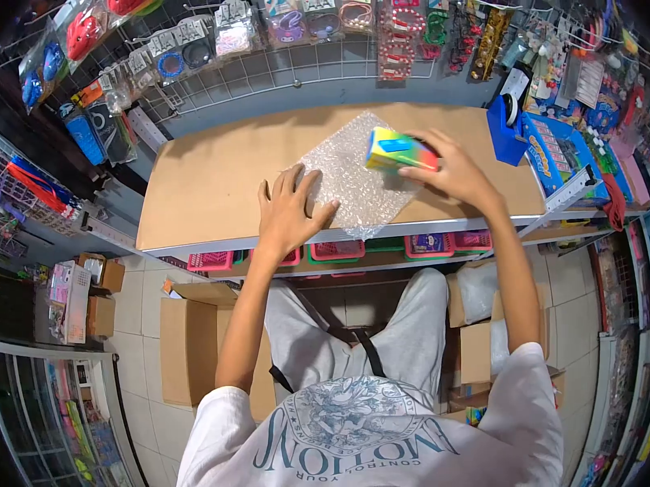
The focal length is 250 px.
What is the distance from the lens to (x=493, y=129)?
1.417 feet

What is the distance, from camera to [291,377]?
52.7 cm

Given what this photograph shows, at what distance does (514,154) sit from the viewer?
0.386m

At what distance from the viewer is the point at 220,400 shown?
0.276 metres

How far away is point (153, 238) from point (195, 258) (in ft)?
0.672

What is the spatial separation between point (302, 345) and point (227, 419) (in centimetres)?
33.0

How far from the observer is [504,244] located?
282mm

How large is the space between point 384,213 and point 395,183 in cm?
6.1

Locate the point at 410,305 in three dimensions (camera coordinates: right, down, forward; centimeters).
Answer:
(22.6, 16.4, 62.0)

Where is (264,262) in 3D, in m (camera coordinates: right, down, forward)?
(-0.088, 0.027, 0.360)

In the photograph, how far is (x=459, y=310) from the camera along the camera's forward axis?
72.8 centimetres

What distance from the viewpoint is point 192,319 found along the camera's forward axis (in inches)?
33.83

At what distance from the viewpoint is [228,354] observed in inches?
12.99

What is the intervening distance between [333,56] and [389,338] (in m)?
0.643

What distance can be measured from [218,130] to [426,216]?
19.36 inches

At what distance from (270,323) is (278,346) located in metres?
0.072

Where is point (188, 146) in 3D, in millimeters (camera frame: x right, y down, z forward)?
(-324, -232, 501)

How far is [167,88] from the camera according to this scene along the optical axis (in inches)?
15.61
